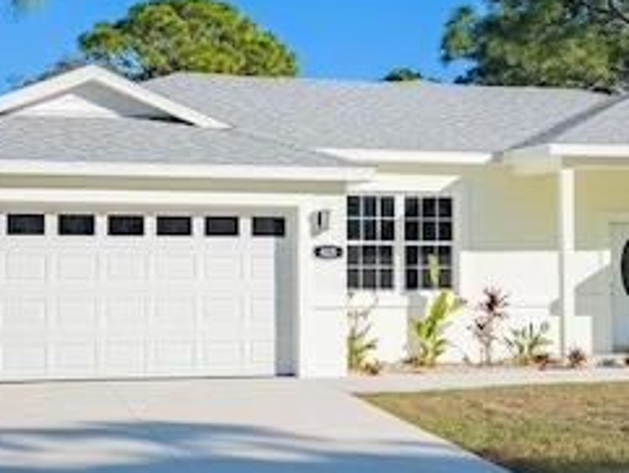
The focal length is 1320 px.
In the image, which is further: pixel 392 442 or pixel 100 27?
pixel 100 27

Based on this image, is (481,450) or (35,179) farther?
(35,179)

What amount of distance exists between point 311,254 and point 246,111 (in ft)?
15.7

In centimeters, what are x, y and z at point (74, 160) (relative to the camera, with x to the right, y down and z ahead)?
(-282, -90, 1588)

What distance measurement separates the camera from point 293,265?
16.6m

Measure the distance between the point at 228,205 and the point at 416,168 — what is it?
157 inches

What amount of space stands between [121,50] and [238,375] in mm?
26911

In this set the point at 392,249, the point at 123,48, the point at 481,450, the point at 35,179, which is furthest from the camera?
the point at 123,48

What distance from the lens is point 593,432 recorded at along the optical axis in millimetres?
12158

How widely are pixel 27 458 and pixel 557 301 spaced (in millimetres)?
10826

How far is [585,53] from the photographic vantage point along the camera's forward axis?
35131 millimetres

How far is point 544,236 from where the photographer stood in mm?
19998

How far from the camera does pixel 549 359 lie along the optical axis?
18798mm

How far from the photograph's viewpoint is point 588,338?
20.2m

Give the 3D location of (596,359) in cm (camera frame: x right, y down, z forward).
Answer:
(420, 183, 1953)

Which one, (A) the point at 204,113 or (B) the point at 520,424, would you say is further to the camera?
(A) the point at 204,113

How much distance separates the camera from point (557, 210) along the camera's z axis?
65.8ft

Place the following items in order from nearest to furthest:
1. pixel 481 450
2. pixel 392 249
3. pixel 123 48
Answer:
pixel 481 450
pixel 392 249
pixel 123 48

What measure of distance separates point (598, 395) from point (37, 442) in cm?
624

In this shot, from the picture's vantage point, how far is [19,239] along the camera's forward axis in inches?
624

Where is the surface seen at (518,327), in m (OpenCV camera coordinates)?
(3.06, 1.37, 19.74)

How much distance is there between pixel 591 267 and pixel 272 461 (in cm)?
1064

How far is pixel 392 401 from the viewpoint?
14.2 meters
